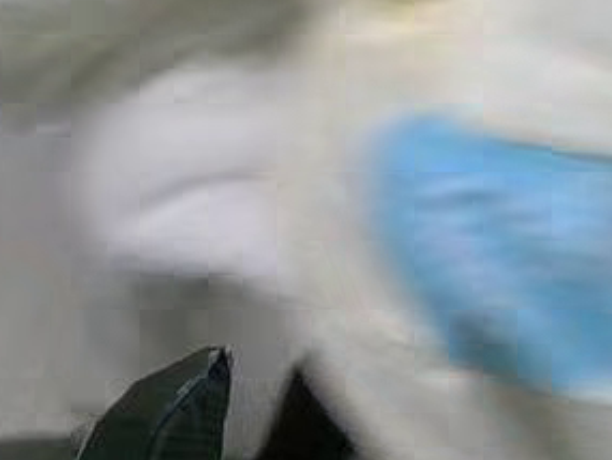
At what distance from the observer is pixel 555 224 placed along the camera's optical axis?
0.154 meters

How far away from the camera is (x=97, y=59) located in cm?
28.8

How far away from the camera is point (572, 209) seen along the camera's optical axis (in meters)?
0.150

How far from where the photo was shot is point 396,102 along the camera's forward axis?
18.1 cm

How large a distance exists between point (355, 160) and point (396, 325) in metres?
0.041

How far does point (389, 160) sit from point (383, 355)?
0.057m

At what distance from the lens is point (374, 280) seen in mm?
206

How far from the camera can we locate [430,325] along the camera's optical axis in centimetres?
19.6

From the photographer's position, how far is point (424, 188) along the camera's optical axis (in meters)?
0.178

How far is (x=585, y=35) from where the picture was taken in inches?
5.76

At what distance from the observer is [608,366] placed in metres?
0.162

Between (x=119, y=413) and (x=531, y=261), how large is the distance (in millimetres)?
93

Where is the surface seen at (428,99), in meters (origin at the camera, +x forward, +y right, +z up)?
(0.172, 0.024, 0.025)

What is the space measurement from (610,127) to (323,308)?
10.9 cm

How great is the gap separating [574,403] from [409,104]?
7.1 cm

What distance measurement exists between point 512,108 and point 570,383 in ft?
0.185

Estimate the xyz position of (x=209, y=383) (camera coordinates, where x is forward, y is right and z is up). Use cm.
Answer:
(10.6, -1.1, -1.8)

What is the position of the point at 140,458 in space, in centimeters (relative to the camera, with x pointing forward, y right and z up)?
(8.4, -1.5, -2.1)
